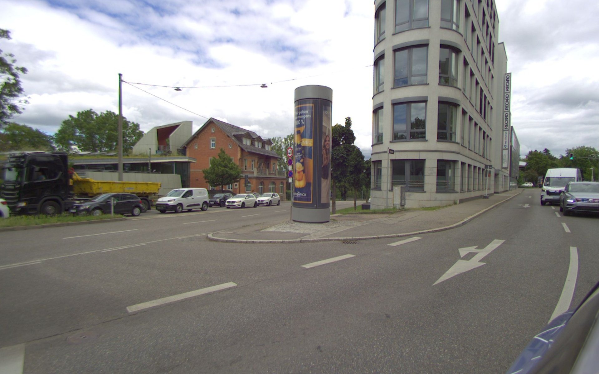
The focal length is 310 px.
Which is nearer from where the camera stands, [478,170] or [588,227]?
[588,227]

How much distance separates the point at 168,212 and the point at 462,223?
19028 mm

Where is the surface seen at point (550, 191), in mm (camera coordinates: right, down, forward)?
(17965, 541, 21838)

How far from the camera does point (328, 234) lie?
9.31 meters

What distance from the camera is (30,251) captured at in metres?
8.51

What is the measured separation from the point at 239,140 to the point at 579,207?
4337cm

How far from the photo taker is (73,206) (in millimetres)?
17192

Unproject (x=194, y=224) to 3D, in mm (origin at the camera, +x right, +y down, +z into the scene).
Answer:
(-5219, 2032, 15951)

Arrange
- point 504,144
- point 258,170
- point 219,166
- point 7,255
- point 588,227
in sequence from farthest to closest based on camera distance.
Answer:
point 258,170 > point 504,144 > point 219,166 > point 588,227 > point 7,255

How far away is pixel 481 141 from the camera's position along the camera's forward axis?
94.8 ft

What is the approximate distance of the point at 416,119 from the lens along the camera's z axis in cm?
2626

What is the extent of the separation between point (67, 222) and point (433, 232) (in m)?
15.1

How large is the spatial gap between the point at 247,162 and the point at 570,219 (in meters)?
42.7

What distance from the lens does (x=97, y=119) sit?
57.7 meters

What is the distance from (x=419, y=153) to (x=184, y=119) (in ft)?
153

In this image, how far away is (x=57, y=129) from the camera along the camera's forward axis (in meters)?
56.8

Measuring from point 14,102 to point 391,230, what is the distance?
21.1 meters

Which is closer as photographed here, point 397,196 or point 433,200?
point 397,196

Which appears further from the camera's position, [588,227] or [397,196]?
[397,196]

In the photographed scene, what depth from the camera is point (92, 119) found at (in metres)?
58.4

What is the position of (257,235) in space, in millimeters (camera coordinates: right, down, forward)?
(-1257, 1631, 10151)

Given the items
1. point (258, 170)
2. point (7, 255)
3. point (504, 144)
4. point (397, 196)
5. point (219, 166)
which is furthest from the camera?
point (258, 170)

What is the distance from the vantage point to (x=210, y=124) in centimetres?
5161
